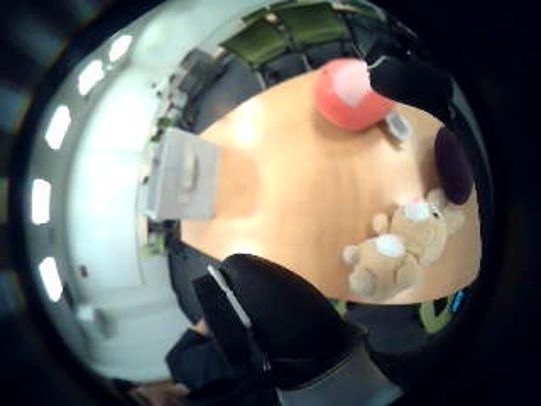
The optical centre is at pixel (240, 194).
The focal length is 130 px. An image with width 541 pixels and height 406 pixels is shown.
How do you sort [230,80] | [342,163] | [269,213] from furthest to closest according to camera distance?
1. [230,80]
2. [269,213]
3. [342,163]

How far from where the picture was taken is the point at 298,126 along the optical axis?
0.221 m

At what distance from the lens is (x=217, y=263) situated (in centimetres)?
134.2

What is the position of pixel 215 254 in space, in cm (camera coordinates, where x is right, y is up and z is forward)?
(-7.0, -17.2, 34.9)

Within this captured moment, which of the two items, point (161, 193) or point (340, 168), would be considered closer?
point (340, 168)

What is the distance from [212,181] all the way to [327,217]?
0.285m

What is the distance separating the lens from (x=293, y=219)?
21.8cm

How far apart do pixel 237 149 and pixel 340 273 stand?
33.9cm

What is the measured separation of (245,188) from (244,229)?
0.092m

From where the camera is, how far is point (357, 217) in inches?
5.85

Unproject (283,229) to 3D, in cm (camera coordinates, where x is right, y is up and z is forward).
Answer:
(7.8, -6.4, 22.8)

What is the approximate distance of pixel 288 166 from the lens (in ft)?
0.762

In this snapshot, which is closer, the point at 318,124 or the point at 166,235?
the point at 318,124

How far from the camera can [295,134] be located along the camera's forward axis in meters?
0.226

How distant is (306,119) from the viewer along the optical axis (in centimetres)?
21.0

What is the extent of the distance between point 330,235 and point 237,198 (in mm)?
208

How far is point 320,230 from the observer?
185 mm

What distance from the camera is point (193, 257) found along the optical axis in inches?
66.93

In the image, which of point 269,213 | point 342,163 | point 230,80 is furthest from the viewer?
point 230,80

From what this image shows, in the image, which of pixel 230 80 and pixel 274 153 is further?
pixel 230 80

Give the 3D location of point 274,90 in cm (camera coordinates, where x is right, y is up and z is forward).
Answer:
(8.4, 25.4, 26.0)

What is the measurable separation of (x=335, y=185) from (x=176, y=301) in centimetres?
356.7

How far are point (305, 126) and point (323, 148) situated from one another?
0.058 m
